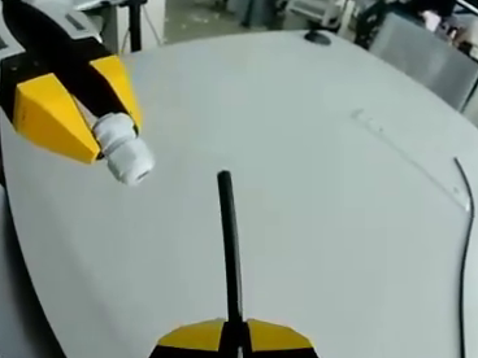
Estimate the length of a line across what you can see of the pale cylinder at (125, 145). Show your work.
True size ≈ 1.8 cm
Opposite edges: (105, 158), (140, 137)
Size in pixels = √((140 − 105)² + (158 − 137)²) = 41 px
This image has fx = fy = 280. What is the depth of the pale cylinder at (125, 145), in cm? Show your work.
Distance = focal length × true size / size in pixels = 280 × 1.8 / 41 = 12.3 cm
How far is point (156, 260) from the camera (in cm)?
25.4
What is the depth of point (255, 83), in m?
0.522
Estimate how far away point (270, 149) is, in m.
0.386
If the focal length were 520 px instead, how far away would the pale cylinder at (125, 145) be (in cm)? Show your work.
Distance = focal length × true size / size in pixels = 520 × 1.8 / 41 = 22.8 cm
